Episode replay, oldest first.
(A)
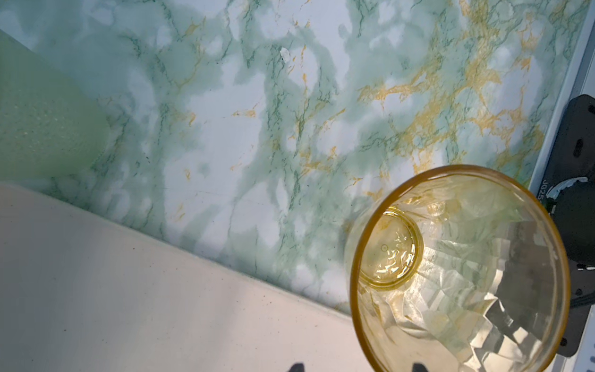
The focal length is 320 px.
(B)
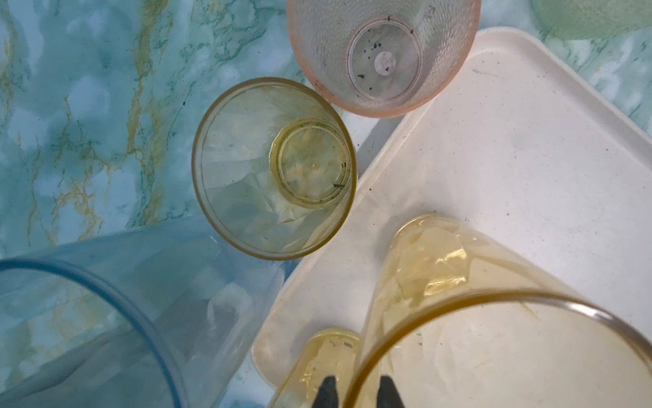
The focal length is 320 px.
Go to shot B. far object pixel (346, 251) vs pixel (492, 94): pixel (346, 251)
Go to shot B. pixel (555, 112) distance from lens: 17.8 centimetres
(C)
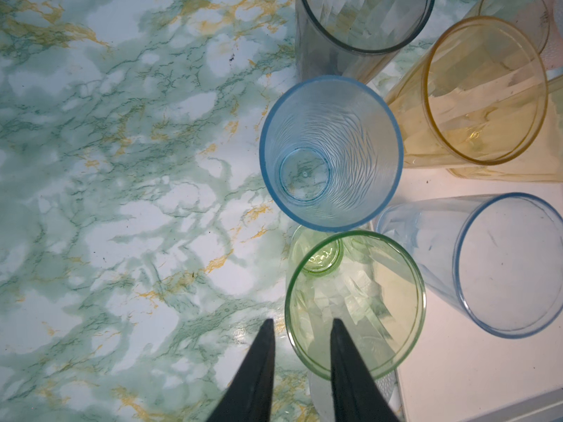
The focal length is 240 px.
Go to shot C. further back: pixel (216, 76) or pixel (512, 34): pixel (216, 76)
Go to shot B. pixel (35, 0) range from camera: 23.6 centimetres
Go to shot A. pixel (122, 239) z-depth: 24.7 centimetres
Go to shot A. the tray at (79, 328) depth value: 24.5 centimetres
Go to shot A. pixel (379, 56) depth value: 25.1 centimetres
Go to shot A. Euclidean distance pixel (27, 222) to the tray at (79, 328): 7.5 centimetres
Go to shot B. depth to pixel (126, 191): 24.6 centimetres
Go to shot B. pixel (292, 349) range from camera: 23.7 centimetres
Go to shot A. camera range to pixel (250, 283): 23.9 centimetres
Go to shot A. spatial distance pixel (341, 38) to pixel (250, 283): 18.9 centimetres
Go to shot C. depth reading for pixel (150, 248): 27.2 centimetres
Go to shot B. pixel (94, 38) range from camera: 23.2 centimetres
